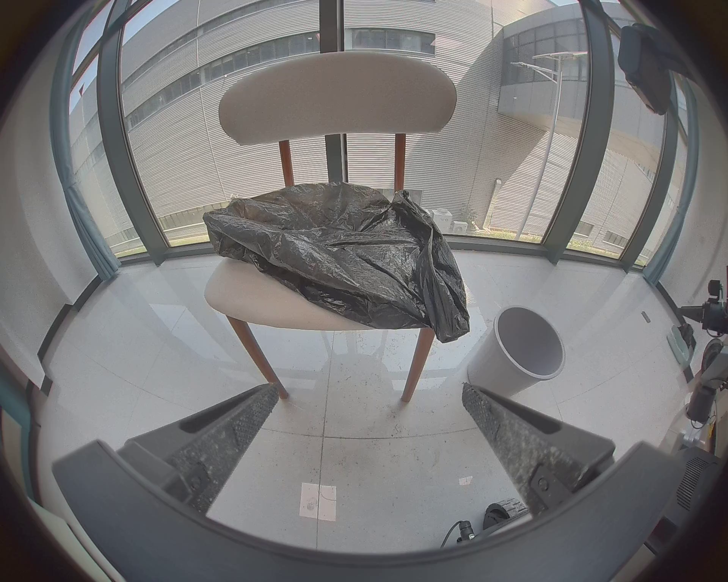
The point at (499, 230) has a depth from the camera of 108.0cm.
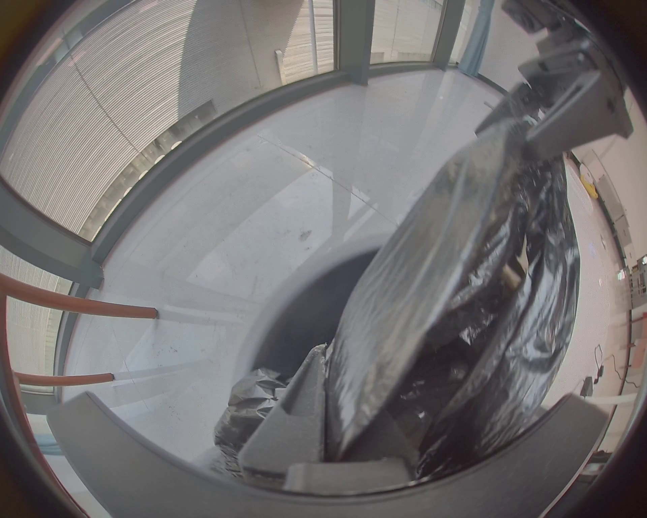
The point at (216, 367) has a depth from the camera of 29.5cm.
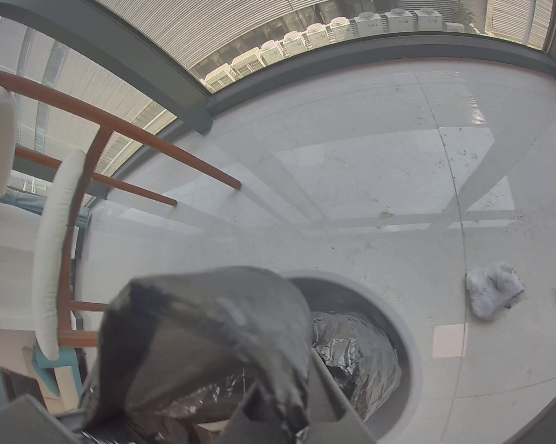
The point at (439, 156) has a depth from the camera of 34.4cm.
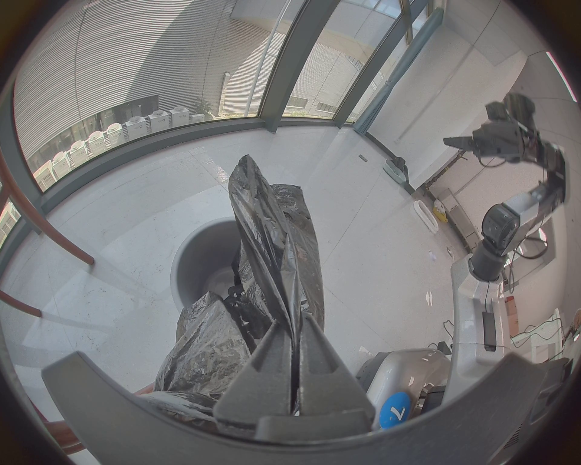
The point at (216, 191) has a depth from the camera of 63.4cm.
